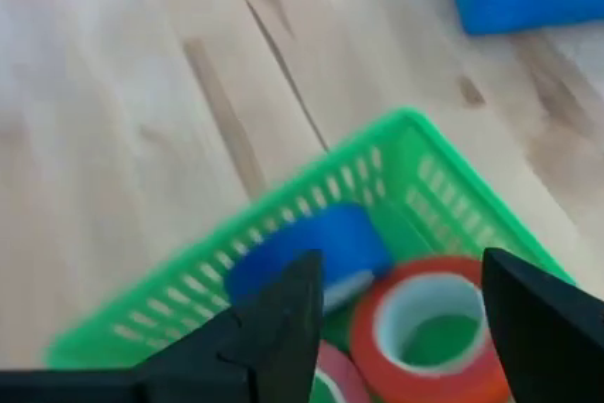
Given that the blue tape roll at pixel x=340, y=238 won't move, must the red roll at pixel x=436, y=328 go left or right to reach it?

left

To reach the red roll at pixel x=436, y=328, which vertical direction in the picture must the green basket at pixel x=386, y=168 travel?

down

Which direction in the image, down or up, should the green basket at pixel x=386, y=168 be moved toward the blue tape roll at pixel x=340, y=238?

down

